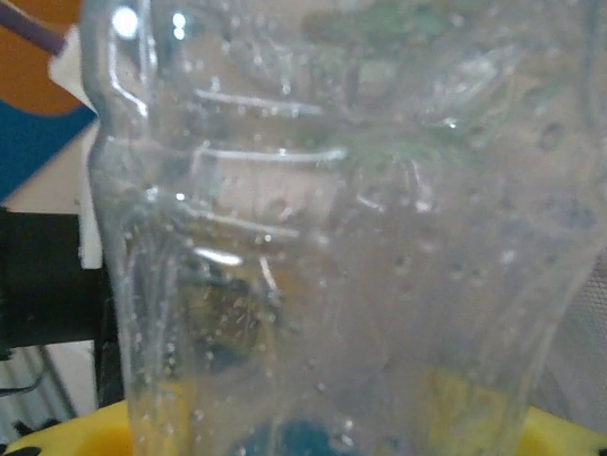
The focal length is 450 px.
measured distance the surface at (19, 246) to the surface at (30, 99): 44.2 cm
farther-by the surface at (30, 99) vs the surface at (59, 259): 35.1 cm
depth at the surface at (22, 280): 17.9 cm
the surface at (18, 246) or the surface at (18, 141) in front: the surface at (18, 246)
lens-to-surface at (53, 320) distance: 18.4 cm
